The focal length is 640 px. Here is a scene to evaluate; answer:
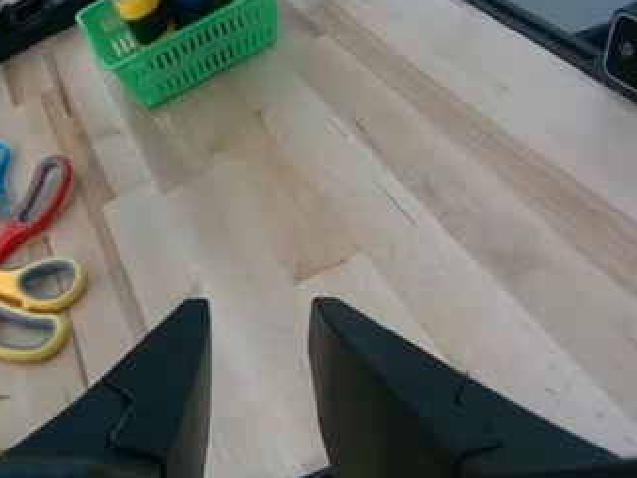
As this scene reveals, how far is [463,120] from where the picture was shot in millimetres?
429

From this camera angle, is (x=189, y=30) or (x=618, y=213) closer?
(x=618, y=213)

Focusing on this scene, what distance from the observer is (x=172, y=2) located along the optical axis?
18.65 inches

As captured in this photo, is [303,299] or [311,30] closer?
[303,299]

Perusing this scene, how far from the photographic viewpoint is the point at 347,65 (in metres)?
0.49

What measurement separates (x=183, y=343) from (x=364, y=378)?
0.02 meters

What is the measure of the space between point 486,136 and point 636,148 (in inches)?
3.10

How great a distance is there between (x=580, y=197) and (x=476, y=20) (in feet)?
0.60

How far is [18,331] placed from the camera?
38.4cm

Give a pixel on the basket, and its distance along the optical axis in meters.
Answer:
(205, 48), 0.486 meters

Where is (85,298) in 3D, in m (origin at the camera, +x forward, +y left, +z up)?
(0.393, 0.149, -0.038)

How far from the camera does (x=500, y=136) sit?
414 millimetres

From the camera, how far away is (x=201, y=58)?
0.49 metres

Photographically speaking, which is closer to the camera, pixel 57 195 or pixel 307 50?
pixel 57 195

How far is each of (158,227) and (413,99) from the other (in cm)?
19.5

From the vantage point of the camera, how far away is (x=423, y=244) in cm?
37.4

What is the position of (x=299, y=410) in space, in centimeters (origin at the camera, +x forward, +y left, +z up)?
(32.6, 1.1, -8.5)

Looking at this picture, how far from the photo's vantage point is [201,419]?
84 millimetres
